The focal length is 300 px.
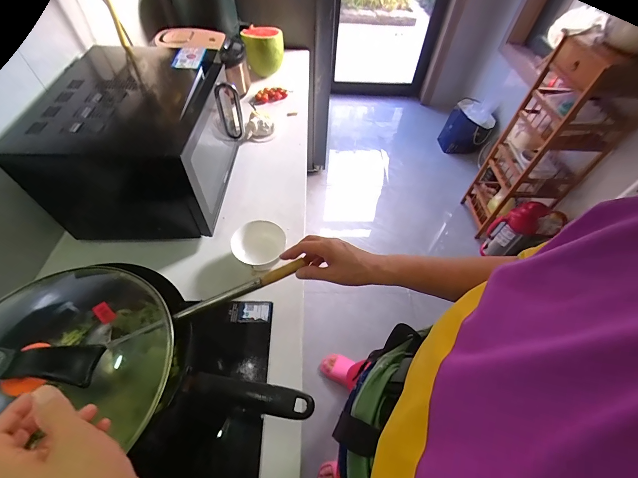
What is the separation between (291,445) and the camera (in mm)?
503

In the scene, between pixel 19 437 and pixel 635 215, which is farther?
pixel 19 437

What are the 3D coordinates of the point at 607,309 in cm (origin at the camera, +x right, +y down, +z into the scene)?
(17.4, 4.2, 17.9)

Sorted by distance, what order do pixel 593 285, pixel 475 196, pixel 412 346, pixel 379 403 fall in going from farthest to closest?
pixel 475 196
pixel 412 346
pixel 379 403
pixel 593 285

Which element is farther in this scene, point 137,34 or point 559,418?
point 137,34

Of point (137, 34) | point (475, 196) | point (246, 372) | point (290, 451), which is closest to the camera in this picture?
point (290, 451)

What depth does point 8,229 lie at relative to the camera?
59.6 cm

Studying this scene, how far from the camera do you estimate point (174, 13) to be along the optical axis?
4.083 ft

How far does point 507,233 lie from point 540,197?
0.272 meters

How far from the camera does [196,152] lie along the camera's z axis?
86.1cm

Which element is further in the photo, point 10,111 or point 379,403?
point 10,111

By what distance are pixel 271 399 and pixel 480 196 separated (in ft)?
6.679

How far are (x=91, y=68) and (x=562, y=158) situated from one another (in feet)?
6.892

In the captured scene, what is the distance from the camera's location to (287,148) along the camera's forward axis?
0.982 m

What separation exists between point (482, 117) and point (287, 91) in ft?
5.920

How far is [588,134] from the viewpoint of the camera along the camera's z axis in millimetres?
1304

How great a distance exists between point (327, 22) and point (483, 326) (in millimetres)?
1575

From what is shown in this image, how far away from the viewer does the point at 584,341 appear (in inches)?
6.87

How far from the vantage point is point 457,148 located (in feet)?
7.982

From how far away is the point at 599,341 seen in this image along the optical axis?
0.552ft

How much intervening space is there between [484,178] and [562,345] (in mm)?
2135

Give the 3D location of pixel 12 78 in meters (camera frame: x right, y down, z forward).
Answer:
(-0.645, -0.338, 0.624)

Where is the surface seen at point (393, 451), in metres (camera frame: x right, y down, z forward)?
(0.063, 0.181, 0.252)
